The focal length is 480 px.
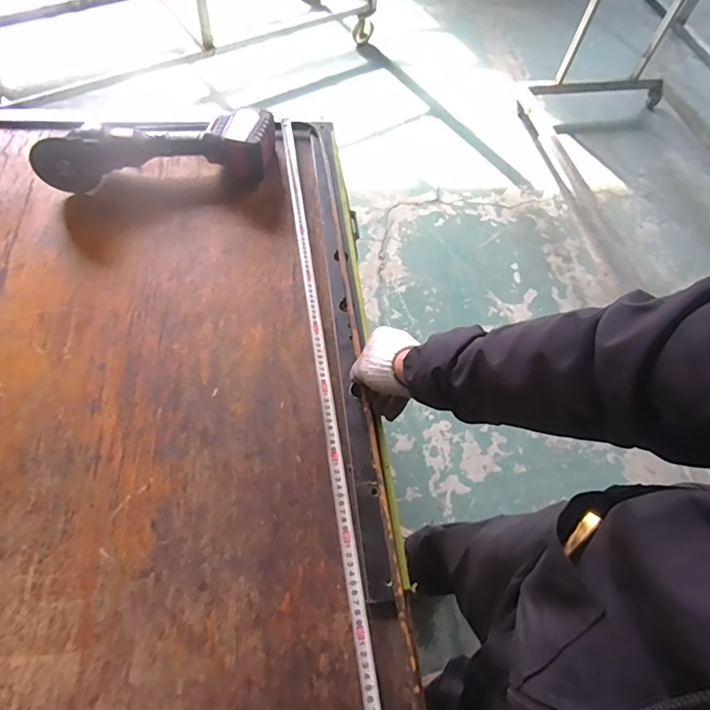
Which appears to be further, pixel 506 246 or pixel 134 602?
pixel 506 246

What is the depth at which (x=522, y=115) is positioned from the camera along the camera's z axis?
223.8 cm

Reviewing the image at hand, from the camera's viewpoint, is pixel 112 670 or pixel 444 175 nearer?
pixel 112 670

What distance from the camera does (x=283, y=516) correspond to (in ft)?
1.969

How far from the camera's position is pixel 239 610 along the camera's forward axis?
54.5 centimetres

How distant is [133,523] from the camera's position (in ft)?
1.911

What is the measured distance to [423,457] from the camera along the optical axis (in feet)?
4.763

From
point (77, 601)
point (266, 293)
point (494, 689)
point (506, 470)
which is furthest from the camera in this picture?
point (506, 470)

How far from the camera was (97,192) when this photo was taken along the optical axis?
2.803 feet

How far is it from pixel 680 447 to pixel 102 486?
61.2 centimetres

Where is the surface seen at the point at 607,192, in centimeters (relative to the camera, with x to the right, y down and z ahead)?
(112.0, -72.1, 211.4)

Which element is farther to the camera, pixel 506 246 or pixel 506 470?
pixel 506 246

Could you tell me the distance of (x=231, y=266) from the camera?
78.9 centimetres

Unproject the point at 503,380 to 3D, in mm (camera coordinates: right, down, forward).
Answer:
(138, 24, 445)

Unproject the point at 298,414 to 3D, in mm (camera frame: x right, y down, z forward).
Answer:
(-79, 83, 664)

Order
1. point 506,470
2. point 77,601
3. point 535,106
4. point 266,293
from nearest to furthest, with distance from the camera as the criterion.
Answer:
1. point 77,601
2. point 266,293
3. point 506,470
4. point 535,106

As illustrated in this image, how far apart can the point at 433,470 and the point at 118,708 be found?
41.67 inches

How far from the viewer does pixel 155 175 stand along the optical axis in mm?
874

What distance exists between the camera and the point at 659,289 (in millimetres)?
1807

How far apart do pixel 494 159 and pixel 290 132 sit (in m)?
1.502

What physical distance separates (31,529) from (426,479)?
1.052 m

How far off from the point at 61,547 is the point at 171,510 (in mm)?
125

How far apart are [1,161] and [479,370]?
0.930m
